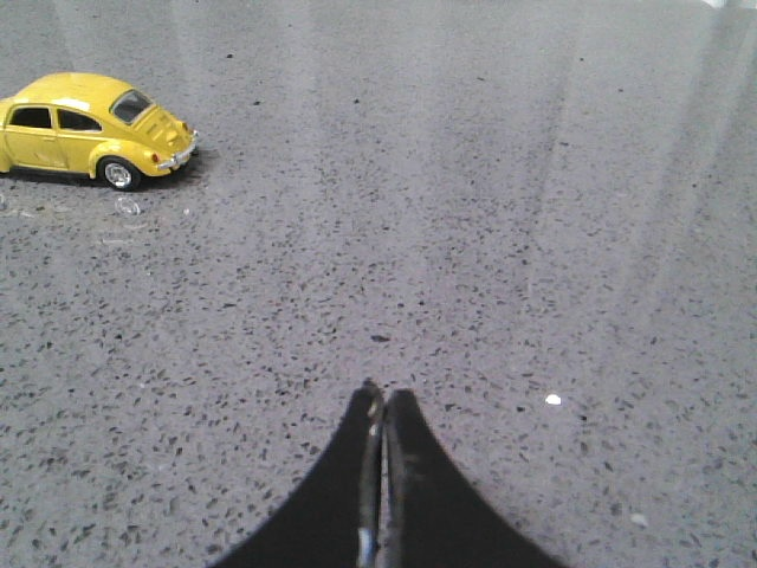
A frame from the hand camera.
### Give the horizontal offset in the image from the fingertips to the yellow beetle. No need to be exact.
13 cm left

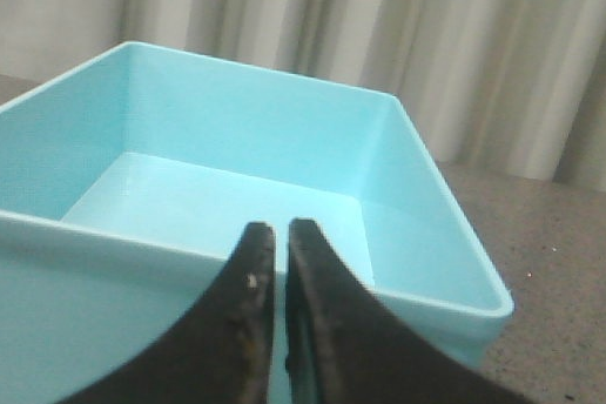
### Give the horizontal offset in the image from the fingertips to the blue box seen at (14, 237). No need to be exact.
9 cm left

